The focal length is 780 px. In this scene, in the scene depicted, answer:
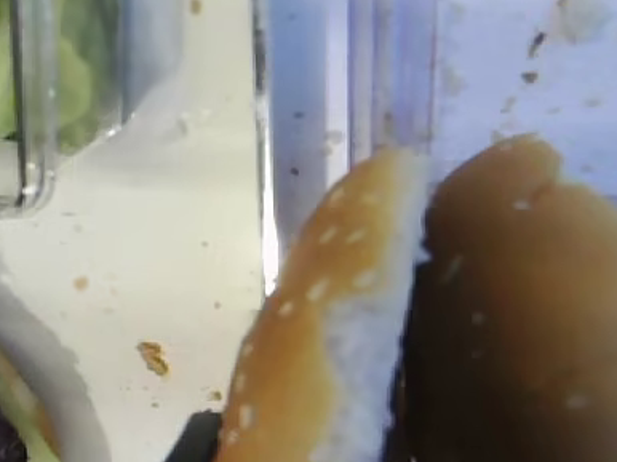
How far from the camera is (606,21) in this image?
16.4cm

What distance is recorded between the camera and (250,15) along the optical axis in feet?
0.58

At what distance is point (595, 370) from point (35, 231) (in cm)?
15.7

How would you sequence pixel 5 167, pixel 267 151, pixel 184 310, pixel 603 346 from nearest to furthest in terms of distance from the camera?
pixel 603 346 → pixel 5 167 → pixel 267 151 → pixel 184 310

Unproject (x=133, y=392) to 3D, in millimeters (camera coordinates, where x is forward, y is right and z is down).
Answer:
(219, -50, 46)

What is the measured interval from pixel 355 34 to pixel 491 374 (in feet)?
0.32

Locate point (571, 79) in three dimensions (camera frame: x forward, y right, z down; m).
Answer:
(0.170, 0.055, -0.032)

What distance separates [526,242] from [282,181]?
93 mm

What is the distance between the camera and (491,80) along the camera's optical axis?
173 mm

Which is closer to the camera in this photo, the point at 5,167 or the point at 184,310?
the point at 5,167

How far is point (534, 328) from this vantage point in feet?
0.33

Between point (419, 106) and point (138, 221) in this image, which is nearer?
point (419, 106)

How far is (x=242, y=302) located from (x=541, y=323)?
112 millimetres

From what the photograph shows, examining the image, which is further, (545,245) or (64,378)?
(64,378)

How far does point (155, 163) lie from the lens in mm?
195

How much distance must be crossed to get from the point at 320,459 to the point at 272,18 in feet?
0.41

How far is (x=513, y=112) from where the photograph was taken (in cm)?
17.4

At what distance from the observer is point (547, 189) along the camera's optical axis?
0.11 meters

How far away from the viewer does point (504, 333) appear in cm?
10.2

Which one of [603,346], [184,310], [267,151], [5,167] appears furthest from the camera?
[184,310]

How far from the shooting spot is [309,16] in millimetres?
176

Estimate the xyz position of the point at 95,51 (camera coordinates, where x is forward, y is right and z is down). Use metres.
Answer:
(0.171, -0.047, -0.039)
